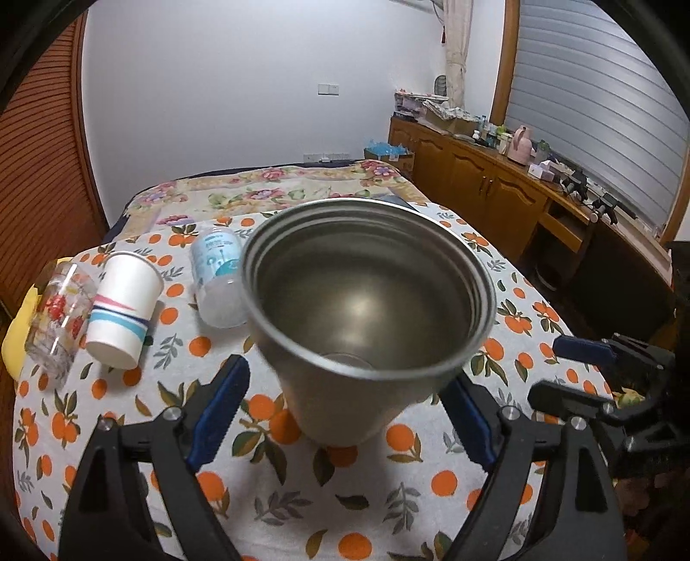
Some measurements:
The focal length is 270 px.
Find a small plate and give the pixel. not in view
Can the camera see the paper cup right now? yes
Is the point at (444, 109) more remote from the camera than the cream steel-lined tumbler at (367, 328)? yes
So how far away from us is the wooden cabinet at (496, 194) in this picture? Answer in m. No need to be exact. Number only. 1.2
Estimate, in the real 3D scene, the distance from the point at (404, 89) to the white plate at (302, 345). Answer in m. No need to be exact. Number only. white plate not visible
